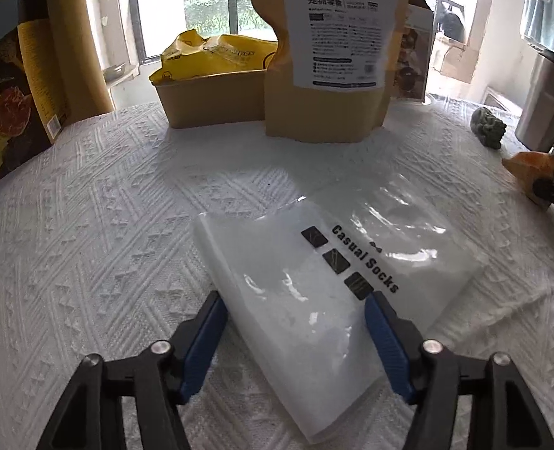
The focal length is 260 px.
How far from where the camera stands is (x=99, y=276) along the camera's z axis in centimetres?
13.6

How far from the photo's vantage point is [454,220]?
0.154 metres

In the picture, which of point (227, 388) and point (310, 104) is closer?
point (227, 388)

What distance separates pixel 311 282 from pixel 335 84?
0.500 feet

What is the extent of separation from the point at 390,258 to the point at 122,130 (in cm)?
32.0

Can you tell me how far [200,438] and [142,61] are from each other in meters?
2.321

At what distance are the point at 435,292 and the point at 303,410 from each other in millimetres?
93

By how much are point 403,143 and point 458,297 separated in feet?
0.514

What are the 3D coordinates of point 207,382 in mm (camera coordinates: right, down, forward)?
(-34, 73, 100)

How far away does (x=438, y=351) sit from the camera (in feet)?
0.211

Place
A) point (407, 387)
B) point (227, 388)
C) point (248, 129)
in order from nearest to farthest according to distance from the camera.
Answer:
point (407, 387) < point (227, 388) < point (248, 129)

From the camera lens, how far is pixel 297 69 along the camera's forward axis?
17.0cm

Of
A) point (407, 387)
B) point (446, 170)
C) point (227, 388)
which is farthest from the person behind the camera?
point (446, 170)

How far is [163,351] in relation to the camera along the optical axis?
7.1 cm

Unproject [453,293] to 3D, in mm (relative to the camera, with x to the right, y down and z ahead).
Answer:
(101, 39, 119)

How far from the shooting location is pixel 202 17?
1.395m

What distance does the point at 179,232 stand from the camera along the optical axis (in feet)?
0.517

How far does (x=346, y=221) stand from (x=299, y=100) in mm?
108

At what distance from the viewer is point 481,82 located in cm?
129.5

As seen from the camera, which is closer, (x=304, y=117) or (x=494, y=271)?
(x=494, y=271)

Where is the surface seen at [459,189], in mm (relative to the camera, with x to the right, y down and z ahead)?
(151, -31, 174)

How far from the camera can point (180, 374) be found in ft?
0.218

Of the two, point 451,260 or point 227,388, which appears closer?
point 227,388
